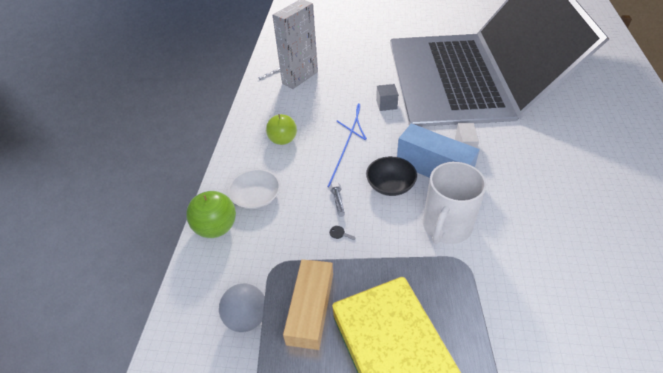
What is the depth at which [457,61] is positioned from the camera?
3.472ft

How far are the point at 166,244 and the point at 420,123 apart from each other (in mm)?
1139

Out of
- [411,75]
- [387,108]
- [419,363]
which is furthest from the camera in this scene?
[411,75]

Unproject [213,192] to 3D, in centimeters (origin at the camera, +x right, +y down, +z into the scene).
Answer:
(-19.0, 0.9, 73.9)

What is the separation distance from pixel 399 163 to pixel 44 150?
1870 millimetres

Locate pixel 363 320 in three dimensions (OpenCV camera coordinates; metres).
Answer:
(0.028, 0.118, 0.402)

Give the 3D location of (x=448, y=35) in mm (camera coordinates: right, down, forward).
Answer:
(289, -374, 1136)

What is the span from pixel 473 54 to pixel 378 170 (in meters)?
0.45

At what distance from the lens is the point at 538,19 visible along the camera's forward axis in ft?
3.15

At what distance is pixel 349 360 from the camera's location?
15.98 inches

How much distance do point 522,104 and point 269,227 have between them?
56.0 cm

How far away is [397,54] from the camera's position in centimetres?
108.9

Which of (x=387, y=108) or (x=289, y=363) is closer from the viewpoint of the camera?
(x=289, y=363)

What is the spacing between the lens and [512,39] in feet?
3.32

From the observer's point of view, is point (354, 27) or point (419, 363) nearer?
point (419, 363)

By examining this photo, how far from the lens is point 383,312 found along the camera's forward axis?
407mm

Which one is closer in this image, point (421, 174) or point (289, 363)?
point (289, 363)

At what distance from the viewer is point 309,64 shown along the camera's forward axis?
1034 mm

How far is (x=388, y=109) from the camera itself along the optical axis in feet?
3.17

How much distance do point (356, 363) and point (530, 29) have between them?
2.807 feet

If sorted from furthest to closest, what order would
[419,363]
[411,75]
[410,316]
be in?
1. [411,75]
2. [410,316]
3. [419,363]

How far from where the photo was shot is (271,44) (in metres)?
1.17

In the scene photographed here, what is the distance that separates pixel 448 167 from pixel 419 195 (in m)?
0.10
